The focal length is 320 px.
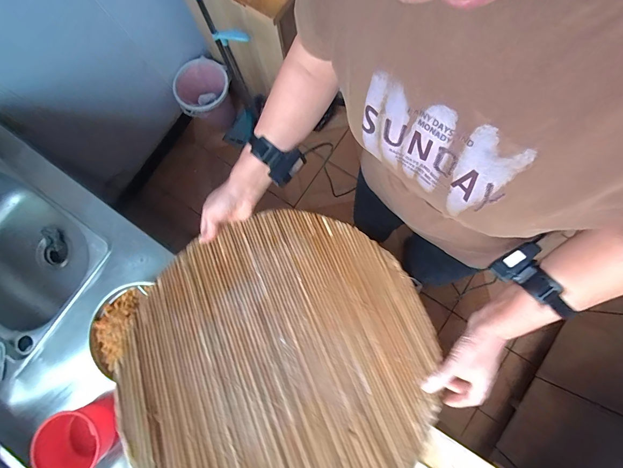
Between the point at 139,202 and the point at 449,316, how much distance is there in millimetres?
1537

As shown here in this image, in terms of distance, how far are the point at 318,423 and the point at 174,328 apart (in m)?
0.282

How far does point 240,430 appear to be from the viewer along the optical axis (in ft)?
1.547

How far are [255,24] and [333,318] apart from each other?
1.067 metres

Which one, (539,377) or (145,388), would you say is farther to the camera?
(539,377)

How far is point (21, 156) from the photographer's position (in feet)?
2.725

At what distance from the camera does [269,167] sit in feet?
1.870

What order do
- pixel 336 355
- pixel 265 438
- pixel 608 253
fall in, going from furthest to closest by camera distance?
pixel 336 355, pixel 265 438, pixel 608 253

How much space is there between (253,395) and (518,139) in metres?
0.482

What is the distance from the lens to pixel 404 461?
0.485 m

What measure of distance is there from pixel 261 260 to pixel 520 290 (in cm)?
42.7

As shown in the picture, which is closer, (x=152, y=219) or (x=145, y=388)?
(x=145, y=388)

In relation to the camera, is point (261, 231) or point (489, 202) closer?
point (489, 202)

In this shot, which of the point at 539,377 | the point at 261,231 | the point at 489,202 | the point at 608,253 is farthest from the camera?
the point at 539,377

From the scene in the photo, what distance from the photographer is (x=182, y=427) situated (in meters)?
0.465

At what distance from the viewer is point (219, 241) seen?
616 mm

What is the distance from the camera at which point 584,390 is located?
1.181 meters

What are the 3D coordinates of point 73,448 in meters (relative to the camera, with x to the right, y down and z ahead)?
(-0.509, 0.458, 0.676)

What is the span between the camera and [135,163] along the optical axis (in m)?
1.615

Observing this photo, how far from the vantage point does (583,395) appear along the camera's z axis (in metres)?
1.174

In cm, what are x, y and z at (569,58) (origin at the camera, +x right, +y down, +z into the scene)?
(15.7, -10.7, 19.2)

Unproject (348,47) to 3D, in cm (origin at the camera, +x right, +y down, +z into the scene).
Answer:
(3.8, -19.4, 32.9)

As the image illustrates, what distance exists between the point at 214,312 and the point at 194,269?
9.5 cm
